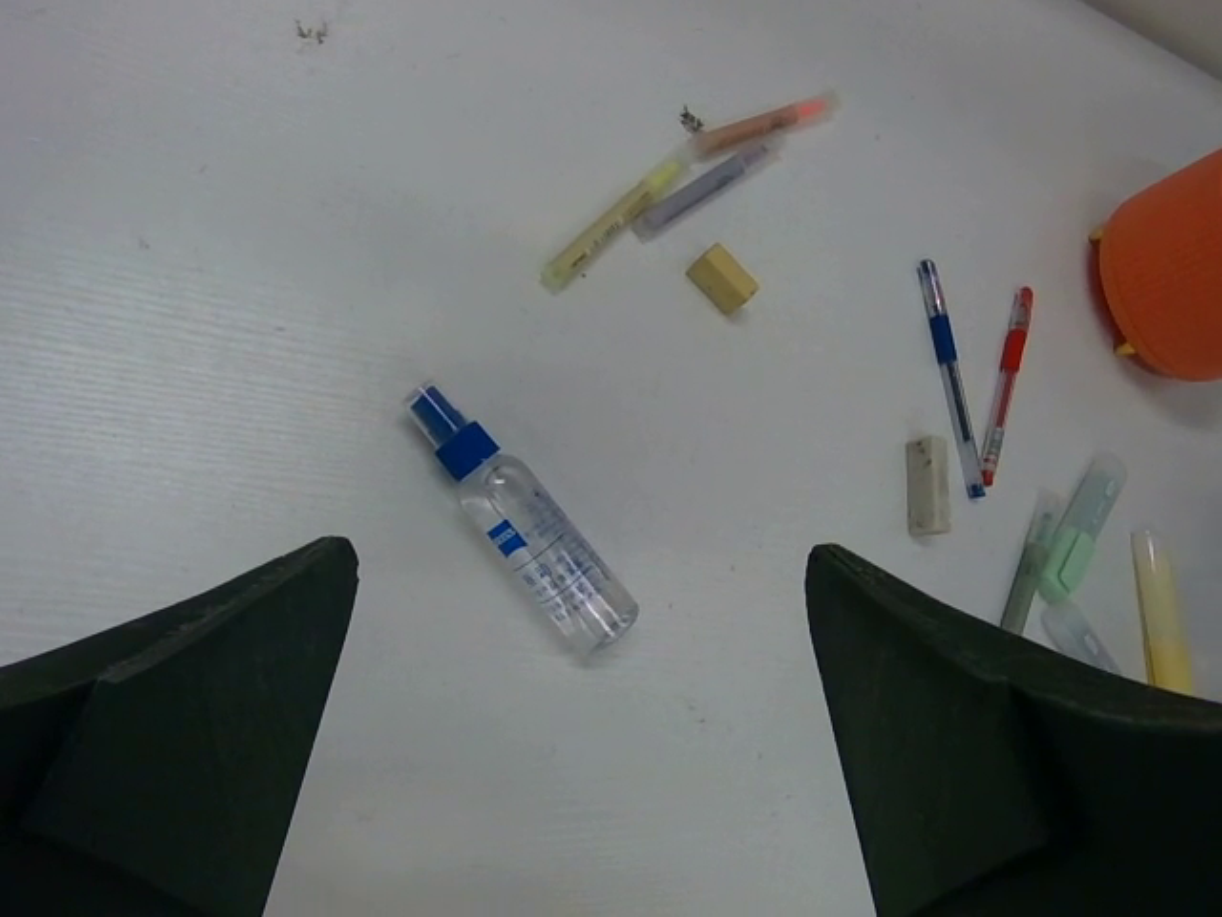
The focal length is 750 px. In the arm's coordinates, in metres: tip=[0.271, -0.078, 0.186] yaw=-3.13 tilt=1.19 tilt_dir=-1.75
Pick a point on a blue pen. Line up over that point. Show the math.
Blue pen: at (930, 287)
Where the gripper would land: (412, 612)
Error right in the image ≈ 0.297 m
Error up in the image ≈ 0.205 m
Image right, in the arm's axes = (cos(yaw), sin(yaw)) = (cos(-3.13), sin(-3.13)) = (-1.000, -0.012)
Image up, in the arm's axes = (-sin(yaw), cos(yaw)) = (0.012, -1.000)
Move = error right × image right + error up × image up = 0.297 × (-1.000, -0.012) + 0.205 × (0.012, -1.000) = (-0.295, -0.209) m
New position = tip + move = (0.271, -0.078) + (-0.295, -0.209) = (-0.024, -0.287) m
Length of the move = √((-0.295)² + (-0.209)²) = 0.362 m
Lined up before the move (within 0.02 m)? 0.362 ≥ 0.02, so no
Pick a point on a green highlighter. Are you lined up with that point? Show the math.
Green highlighter: at (1072, 549)
Where the gripper would land: (412, 612)
Error right in the image ≈ 0.385 m
Error up in the image ≈ 0.048 m
Image right, in the arm's axes = (cos(yaw), sin(yaw)) = (cos(-3.13), sin(-3.13)) = (-1.000, -0.012)
Image up, in the arm's axes = (-sin(yaw), cos(yaw)) = (0.012, -1.000)
Move = error right × image right + error up × image up = 0.385 × (-1.000, -0.012) + 0.048 × (0.012, -1.000) = (-0.384, -0.053) m
New position = tip + move = (0.271, -0.078) + (-0.384, -0.053) = (-0.113, -0.131) m
Length of the move = √((-0.384)² + (-0.053)²) = 0.388 m
Lined up (within 0.02 m)? 0.388 ≥ 0.02, so no
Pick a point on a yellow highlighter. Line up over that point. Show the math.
Yellow highlighter: at (575, 258)
Where the gripper would land: (412, 612)
Error right in the image ≈ 0.063 m
Error up in the image ≈ 0.167 m
Image right, in the arm's axes = (cos(yaw), sin(yaw)) = (cos(-3.13), sin(-3.13)) = (-1.000, -0.012)
Image up, in the arm's axes = (-sin(yaw), cos(yaw)) = (0.012, -1.000)
Move = error right × image right + error up × image up = 0.063 × (-1.000, -0.012) + 0.167 × (0.012, -1.000) = (-0.061, -0.168) m
New position = tip + move = (0.271, -0.078) + (-0.061, -0.168) = (0.210, -0.246) m
Length of the move = √((-0.061)² + (-0.168)²) = 0.179 m
Lined up before the move (within 0.02 m)? 0.179 ≥ 0.02, so no
